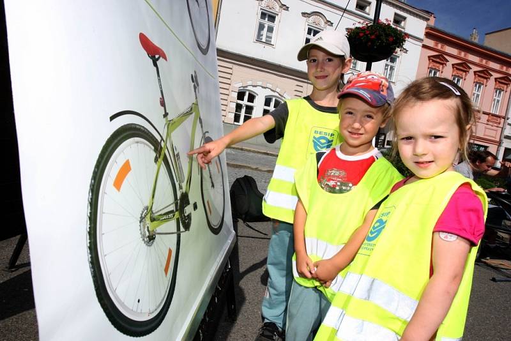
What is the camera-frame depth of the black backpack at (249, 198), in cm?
251.0
